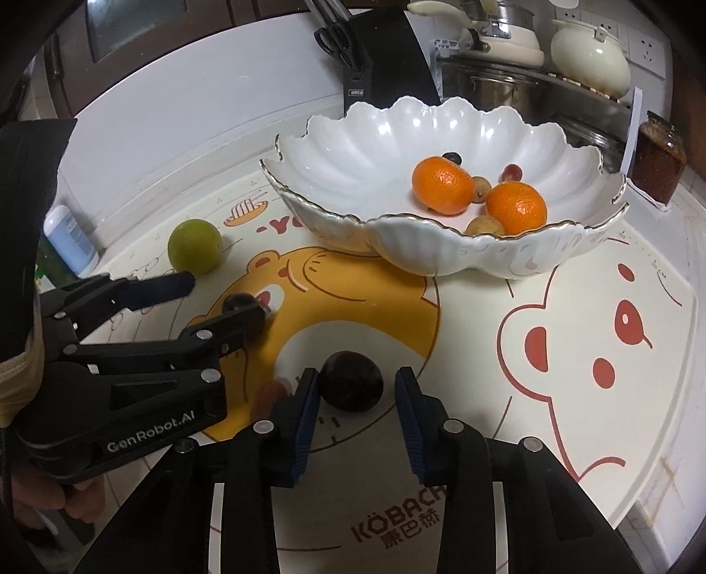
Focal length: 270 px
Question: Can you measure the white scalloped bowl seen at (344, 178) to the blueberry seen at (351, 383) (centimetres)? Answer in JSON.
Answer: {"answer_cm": 20.1}

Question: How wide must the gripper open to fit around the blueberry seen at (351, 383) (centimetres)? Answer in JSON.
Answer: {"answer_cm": 2.9}

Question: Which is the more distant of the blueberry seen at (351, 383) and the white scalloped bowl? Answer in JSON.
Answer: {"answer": "white scalloped bowl"}

